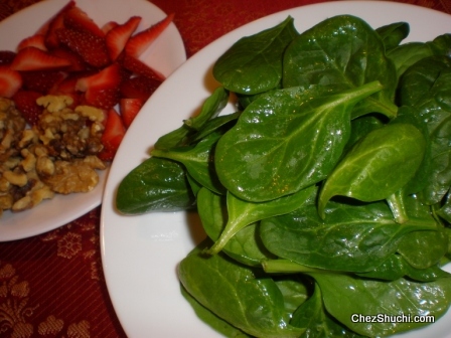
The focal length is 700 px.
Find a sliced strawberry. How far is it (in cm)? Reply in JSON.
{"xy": [37, 60], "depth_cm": 40.1}
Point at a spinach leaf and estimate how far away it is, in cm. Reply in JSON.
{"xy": [338, 235], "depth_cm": 24.9}
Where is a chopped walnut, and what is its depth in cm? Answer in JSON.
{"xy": [72, 177], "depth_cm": 36.2}
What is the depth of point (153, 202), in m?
0.277
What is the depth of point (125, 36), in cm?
40.0
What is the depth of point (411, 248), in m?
0.252
